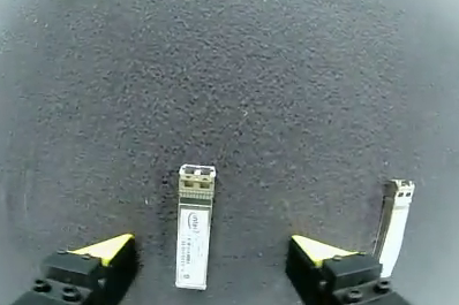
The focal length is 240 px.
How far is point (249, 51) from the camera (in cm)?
10.1
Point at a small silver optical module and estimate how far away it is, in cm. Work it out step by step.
Pixel: (194, 228)
Edges: (176, 225), (210, 228)
Size in the image = √((210 − 176)² + (228 − 225)²) = 34 px
Physical size ≈ 1.4 cm
Depth = focal length × physical size / size in the image = 240 × 1.4 / 34 = 9.9 cm
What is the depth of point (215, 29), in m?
0.101
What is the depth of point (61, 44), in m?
0.102
